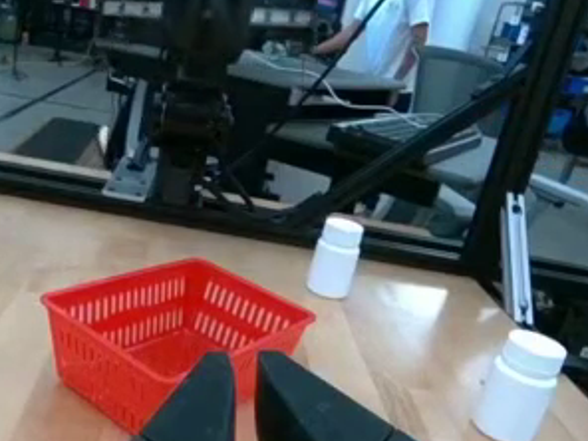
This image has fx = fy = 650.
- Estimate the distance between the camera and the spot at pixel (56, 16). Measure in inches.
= 173.1
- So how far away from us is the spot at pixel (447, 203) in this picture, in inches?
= 40.7
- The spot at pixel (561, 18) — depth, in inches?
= 28.1
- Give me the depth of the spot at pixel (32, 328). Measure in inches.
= 17.3
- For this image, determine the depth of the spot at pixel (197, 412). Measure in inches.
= 3.1
